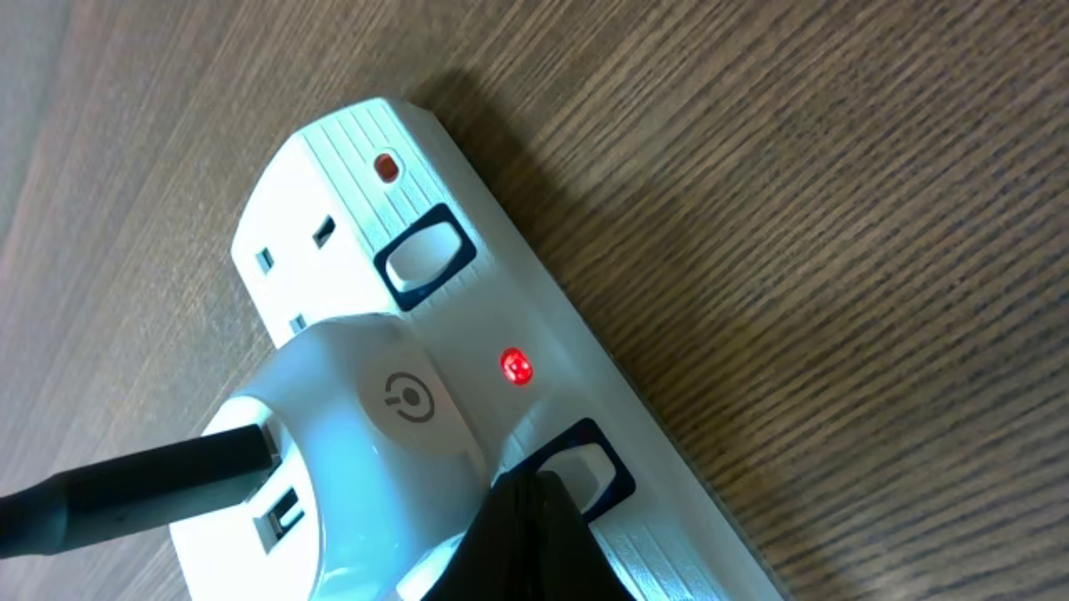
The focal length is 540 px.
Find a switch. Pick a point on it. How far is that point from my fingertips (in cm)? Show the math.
Where the fingertips would meet: at (528, 497), depth ≈ 9.5 cm
Switch: at (421, 257), depth ≈ 11.4 cm
Forward = object depth - fingertip depth = 11.4 - 9.5 = 1.9 cm
Right of the fingertips ≈ -2.2 cm
Down from the fingertips ≈ -4.3 cm
Total distance = sqrt(forward^2 + right^2 + down^2) = sqrt(1.9^2 + (-2.2)^2 + (-4.3)^2) = 5.2 cm
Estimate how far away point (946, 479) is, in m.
0.086
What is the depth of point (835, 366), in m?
0.093
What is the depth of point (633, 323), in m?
0.113
